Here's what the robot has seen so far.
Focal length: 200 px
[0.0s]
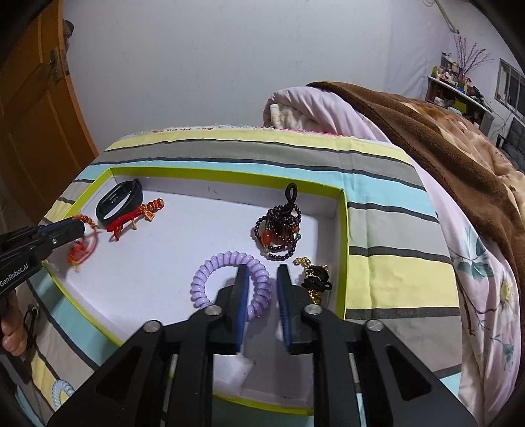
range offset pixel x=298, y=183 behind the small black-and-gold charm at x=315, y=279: 1.4 in
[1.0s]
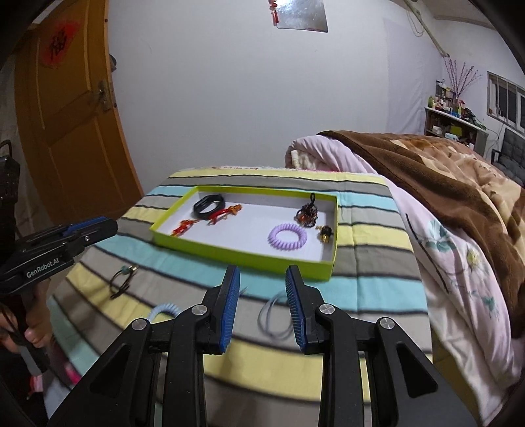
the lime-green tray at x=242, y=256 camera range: 9.5 in
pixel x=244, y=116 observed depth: 47.3 in
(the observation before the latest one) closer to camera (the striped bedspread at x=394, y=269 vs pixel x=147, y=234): The striped bedspread at x=394, y=269
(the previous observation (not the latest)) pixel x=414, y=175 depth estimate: 8.0 in
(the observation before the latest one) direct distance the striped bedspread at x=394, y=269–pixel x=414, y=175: 6.3 in
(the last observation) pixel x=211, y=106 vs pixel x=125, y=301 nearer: Pixel x=125, y=301
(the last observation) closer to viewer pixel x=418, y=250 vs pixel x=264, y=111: Pixel x=418, y=250
